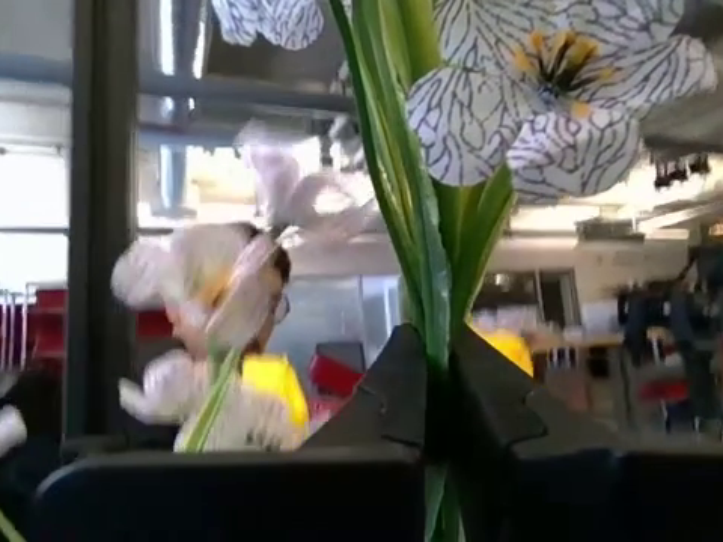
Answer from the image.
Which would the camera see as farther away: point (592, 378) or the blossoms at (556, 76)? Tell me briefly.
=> Point (592, 378) lies farther out.
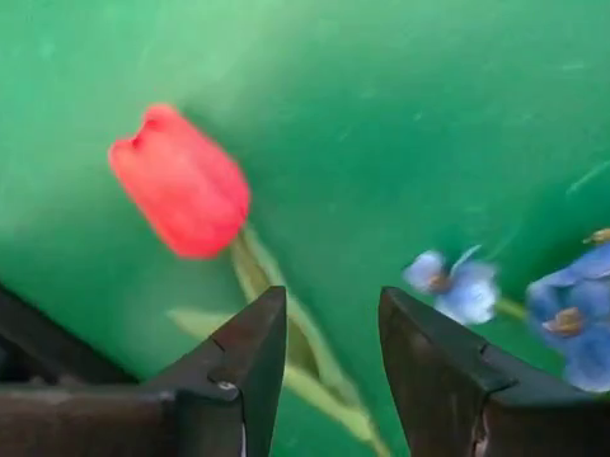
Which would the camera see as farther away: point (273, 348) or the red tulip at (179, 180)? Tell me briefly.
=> The red tulip at (179, 180) lies farther out.
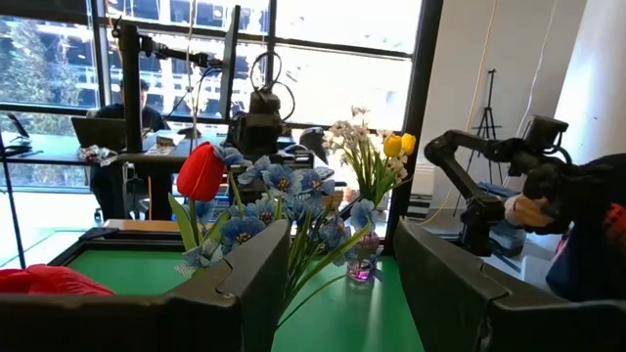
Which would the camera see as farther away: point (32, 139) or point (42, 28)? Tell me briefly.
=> Point (42, 28) lies farther out.
